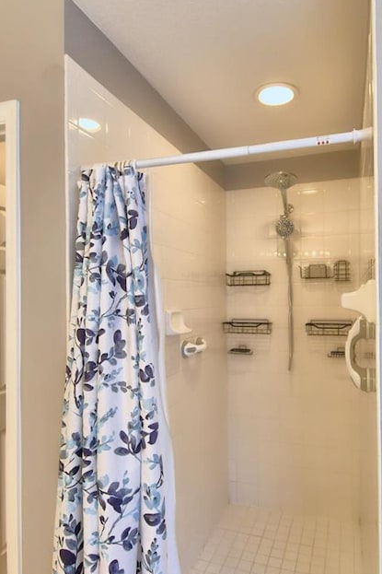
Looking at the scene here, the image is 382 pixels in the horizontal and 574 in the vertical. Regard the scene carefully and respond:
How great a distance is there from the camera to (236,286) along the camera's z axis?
8.43 feet

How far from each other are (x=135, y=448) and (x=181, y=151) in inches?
61.8

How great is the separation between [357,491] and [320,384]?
686 mm

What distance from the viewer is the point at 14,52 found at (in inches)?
50.5

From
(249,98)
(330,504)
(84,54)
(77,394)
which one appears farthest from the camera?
(330,504)

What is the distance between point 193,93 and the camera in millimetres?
1781

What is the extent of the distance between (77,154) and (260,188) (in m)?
1.56

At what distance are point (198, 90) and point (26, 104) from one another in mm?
834

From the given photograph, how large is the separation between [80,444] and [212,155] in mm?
941

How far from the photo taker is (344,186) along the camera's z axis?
2.29 m

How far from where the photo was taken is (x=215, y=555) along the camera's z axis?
2.00 m

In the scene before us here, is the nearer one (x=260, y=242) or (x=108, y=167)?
(x=108, y=167)

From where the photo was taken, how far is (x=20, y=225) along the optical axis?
1255 mm

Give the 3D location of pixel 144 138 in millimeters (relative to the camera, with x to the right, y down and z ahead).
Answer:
(-197, -664, 1657)

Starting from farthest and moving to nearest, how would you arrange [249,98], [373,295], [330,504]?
1. [330,504]
2. [249,98]
3. [373,295]

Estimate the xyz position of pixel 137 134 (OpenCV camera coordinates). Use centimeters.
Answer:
(-22, -65, 160)

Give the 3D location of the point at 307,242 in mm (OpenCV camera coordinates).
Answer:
(790, -293, 2359)

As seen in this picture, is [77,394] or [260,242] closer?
[77,394]

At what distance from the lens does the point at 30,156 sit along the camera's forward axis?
4.10ft

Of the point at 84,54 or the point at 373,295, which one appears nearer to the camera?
the point at 373,295

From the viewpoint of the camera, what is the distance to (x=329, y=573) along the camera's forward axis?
1.79 metres

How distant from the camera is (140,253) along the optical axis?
109cm

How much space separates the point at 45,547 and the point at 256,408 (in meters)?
1.60
